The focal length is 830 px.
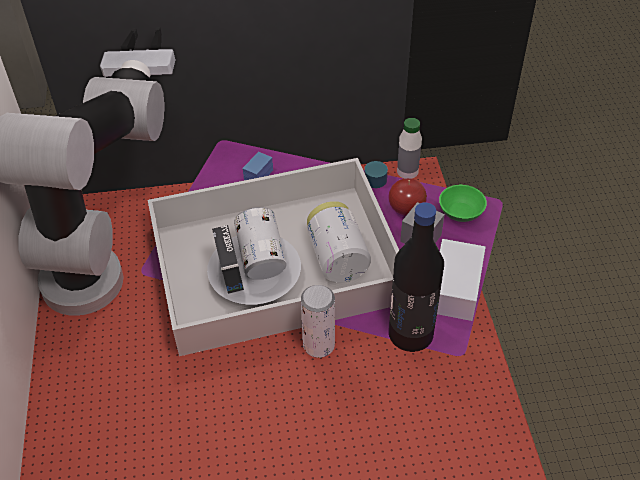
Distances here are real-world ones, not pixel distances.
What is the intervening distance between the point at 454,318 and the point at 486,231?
8.47 inches

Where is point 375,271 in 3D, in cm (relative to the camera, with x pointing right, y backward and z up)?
(9.9, -148.6, -5.6)

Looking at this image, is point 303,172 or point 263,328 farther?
point 303,172

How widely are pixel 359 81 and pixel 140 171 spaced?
0.578m

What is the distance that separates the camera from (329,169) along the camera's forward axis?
1.571 metres

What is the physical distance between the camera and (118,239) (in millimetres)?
1550

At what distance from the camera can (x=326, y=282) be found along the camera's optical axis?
1471 millimetres

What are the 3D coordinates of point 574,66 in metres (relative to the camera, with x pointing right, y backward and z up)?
(0.988, -3.222, 0.674)

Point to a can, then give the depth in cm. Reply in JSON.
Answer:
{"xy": [318, 320], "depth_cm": 128.8}

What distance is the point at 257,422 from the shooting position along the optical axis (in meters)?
1.293

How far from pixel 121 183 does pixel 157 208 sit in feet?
1.864

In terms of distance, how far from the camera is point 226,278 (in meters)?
1.400

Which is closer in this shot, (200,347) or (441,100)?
(200,347)

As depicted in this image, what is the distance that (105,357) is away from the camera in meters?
1.377

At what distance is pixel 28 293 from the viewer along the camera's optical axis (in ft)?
4.579

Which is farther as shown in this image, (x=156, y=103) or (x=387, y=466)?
(x=156, y=103)

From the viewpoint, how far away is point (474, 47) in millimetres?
2617

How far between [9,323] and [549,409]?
1.491m
